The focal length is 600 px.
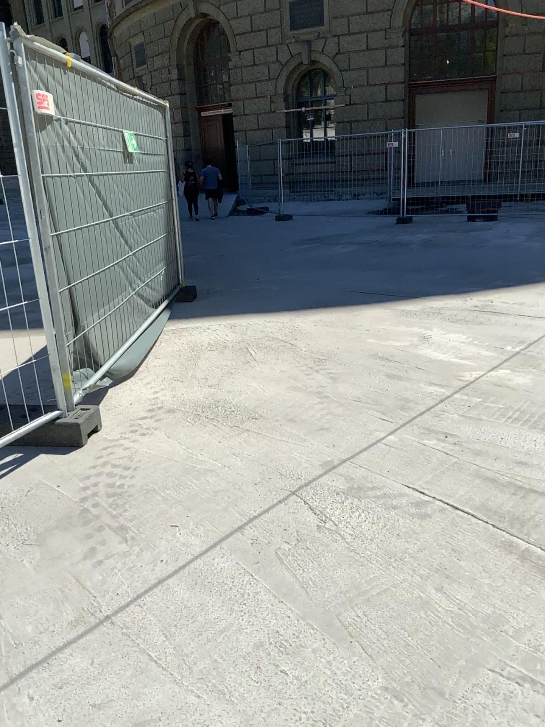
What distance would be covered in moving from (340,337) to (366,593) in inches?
119

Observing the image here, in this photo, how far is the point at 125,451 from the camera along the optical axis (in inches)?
121

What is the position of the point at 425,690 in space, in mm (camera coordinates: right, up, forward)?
(415, -896, 1649)

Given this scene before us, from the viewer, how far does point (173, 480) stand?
2783mm

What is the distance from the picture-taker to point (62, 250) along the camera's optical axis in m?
3.29

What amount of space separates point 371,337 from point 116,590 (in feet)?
10.6

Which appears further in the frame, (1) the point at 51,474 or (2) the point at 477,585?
(1) the point at 51,474

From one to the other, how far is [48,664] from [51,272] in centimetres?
206

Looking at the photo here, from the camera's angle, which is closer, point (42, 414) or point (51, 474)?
point (51, 474)

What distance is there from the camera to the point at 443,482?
268 cm

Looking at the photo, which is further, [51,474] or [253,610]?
[51,474]

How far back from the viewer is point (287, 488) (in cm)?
268

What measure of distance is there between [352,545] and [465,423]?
1311mm

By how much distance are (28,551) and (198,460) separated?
0.89 meters

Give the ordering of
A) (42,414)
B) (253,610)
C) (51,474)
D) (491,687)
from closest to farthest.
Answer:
(491,687), (253,610), (51,474), (42,414)

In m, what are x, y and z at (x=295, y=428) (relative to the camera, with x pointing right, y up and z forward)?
(0.12, -0.37, 3.29)

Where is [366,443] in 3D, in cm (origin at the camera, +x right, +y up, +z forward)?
(47, -42, 310)

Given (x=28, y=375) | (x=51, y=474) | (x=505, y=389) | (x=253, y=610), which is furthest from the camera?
(x=28, y=375)

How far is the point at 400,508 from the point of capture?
8.18 feet

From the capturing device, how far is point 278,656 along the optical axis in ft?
5.86

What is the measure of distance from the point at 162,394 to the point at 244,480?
4.02 feet

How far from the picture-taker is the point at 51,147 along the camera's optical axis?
10.4 feet

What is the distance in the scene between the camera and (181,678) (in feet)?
5.66
